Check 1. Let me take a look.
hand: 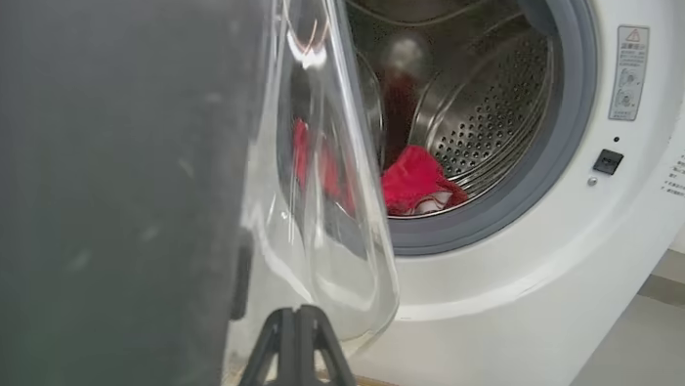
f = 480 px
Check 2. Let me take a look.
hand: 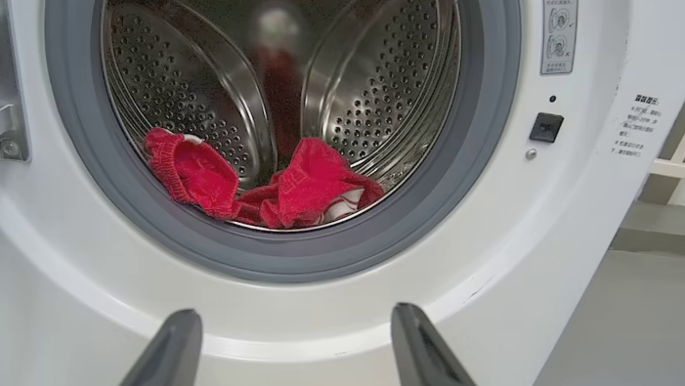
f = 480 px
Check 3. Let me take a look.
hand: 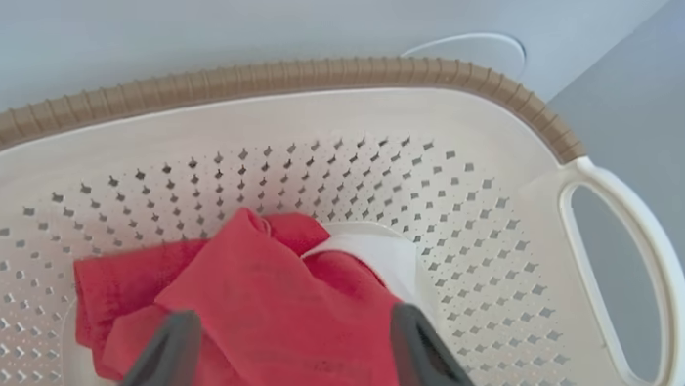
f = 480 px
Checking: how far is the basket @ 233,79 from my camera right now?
It's 185 mm away.
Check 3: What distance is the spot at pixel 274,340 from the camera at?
It's roughly 189 mm from the lens.
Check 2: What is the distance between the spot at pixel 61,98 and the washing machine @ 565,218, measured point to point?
Estimated: 381 mm.
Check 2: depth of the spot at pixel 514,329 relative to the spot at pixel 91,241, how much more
Around 87 mm deeper.
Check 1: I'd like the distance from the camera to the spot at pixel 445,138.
Roughly 770 mm.
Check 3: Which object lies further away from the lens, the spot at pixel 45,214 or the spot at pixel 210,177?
Farther: the spot at pixel 210,177
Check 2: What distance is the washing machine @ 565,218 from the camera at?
392 mm from the camera.
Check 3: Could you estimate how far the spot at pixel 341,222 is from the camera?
Maybe 298 mm.
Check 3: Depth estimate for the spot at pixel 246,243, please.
It's about 203 mm away.
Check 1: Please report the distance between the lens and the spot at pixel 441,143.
Its depth is about 771 mm.
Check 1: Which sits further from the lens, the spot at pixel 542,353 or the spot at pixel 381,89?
That's the spot at pixel 381,89.
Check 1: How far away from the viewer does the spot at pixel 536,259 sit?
The spot at pixel 536,259 sits about 506 mm away.
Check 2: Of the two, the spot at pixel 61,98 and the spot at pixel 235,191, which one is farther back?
The spot at pixel 235,191 lies farther out.
